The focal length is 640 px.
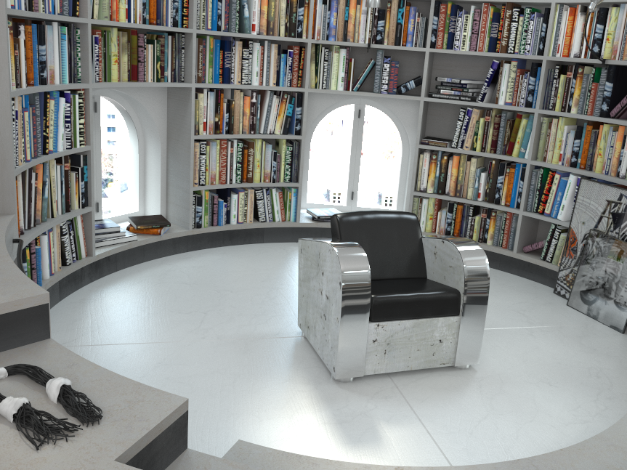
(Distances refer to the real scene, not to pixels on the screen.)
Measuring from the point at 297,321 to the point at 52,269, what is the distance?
1.48 m

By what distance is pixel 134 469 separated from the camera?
64.9 inches

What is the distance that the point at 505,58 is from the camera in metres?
5.06

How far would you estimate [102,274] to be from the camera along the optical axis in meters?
4.36

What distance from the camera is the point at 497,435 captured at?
9.30 feet

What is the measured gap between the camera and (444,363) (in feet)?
11.0

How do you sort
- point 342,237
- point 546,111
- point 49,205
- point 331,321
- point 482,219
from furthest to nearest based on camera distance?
point 482,219 → point 546,111 → point 49,205 → point 342,237 → point 331,321

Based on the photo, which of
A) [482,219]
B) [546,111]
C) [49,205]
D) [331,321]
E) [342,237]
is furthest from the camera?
[482,219]

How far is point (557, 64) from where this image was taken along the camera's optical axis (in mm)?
4708

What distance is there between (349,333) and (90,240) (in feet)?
6.59

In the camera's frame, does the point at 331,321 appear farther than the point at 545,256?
No

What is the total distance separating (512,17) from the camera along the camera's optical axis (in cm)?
470

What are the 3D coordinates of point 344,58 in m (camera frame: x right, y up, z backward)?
(0.24, 1.42, -5.13)

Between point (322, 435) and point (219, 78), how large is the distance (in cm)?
306

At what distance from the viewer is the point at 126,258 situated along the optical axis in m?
4.55

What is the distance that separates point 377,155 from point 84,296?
2816 centimetres

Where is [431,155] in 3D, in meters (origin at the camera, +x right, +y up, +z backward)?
(0.96, 0.65, -5.21)

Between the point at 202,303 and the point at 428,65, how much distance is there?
8.51 feet

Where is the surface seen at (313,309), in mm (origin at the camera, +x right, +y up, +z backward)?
(1, -396, -3452)

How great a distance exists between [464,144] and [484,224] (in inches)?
26.3

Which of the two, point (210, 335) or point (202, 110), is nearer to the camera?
point (210, 335)

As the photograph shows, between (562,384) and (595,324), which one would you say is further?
(595,324)

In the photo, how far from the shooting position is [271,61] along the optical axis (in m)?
5.04
